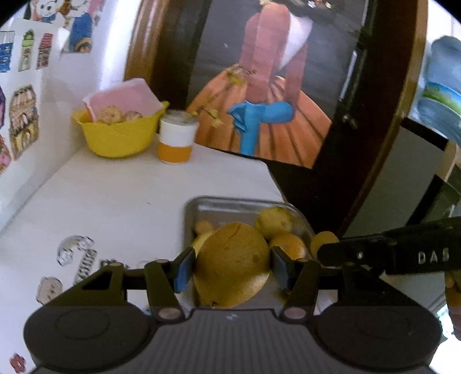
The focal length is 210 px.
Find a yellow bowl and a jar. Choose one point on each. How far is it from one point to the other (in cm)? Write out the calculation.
Yellow bowl: pixel (118, 138), depth ≈ 36.4 cm
Jar: pixel (175, 138), depth ≈ 41.9 cm
Difference in the image plane ≈ 10.6 cm
Depth difference = 41.9 − 36.4 = 5.5 cm
Total distance = √(difference in the image plane² + depth difference²) = √(10.6² + 5.5²) = 11.9 cm
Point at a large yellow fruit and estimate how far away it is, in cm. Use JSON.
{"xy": [232, 263], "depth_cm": 13.1}
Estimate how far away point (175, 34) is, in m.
0.559
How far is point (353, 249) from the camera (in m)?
0.133
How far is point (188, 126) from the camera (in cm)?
41.5
